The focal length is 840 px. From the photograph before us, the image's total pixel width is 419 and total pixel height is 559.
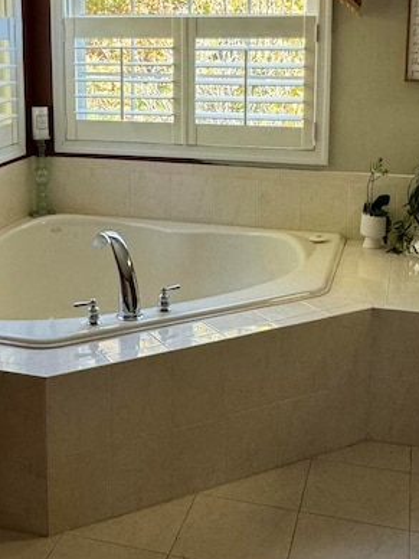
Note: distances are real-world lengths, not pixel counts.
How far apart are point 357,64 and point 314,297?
109 cm

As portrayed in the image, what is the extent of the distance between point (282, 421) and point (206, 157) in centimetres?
134

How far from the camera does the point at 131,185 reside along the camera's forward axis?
12.6 ft

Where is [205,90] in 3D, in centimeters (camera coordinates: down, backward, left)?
(-84, -365, 2)

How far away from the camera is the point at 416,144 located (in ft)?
11.6

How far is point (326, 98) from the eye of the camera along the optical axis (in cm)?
355

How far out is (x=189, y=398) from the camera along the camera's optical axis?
267 centimetres

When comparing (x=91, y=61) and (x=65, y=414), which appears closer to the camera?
(x=65, y=414)

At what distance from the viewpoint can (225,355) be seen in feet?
8.85

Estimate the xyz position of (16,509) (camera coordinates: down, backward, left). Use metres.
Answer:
(0.65, -2.51, 0.56)

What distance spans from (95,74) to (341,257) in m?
1.38

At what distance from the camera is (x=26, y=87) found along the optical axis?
3.79 m

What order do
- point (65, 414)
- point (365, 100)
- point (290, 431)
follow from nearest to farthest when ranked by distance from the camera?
point (65, 414), point (290, 431), point (365, 100)

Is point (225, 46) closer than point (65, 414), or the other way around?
point (65, 414)

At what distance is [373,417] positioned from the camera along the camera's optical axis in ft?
10.1

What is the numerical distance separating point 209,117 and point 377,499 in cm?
173

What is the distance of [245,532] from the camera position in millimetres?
2583

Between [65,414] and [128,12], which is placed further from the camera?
[128,12]

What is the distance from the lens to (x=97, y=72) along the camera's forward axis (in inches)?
147

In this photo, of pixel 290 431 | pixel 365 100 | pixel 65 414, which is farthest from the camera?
pixel 365 100

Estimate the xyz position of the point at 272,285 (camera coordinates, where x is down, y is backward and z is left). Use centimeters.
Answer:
(2, -309, -23)

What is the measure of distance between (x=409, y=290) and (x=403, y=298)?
0.09 m

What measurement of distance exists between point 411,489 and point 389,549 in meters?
0.33
